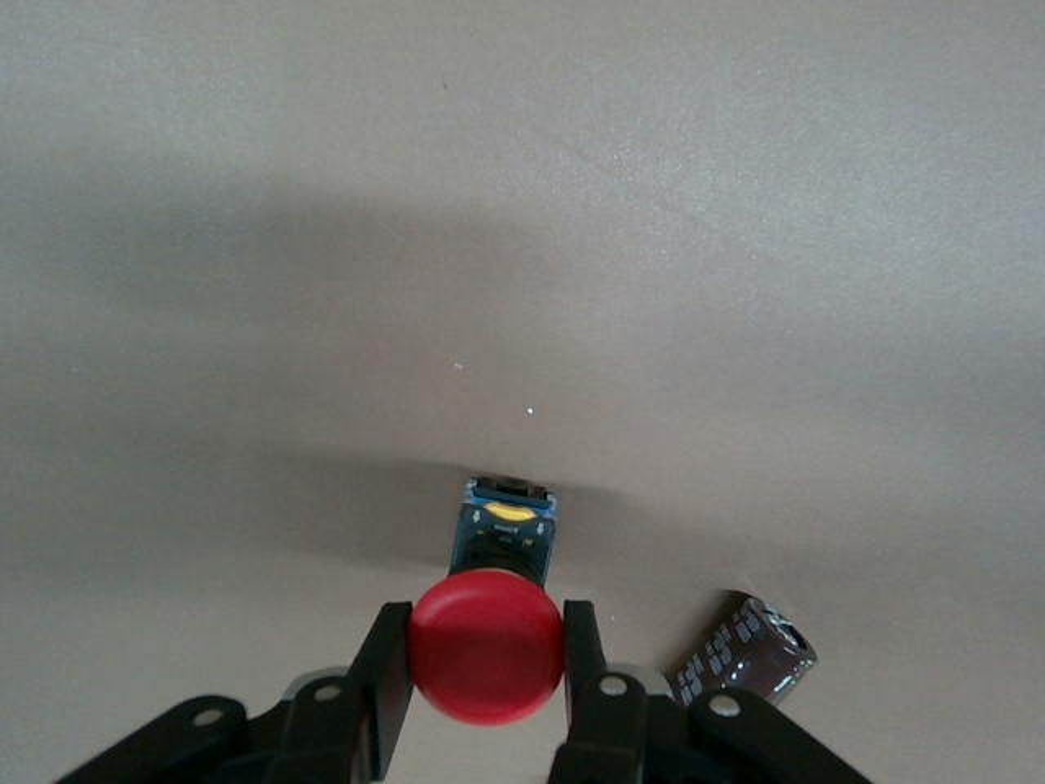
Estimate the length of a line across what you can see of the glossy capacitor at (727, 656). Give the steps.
Real size: about 3.6 cm
Edges: (697, 634), (781, 698)
Size in the image = sqrt((781 - 697)^2 + (698 - 634)^2) = 106 px
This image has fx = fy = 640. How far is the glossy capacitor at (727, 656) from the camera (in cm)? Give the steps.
Distance from the camera = focal length * real size / size in the image = 640 * 3.6 / 106 = 21.7 cm
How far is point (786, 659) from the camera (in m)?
0.21
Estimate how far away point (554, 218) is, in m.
0.20
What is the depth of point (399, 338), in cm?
20.3
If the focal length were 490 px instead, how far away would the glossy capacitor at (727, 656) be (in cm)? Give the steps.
Distance from the camera = focal length * real size / size in the image = 490 * 3.6 / 106 = 16.6 cm
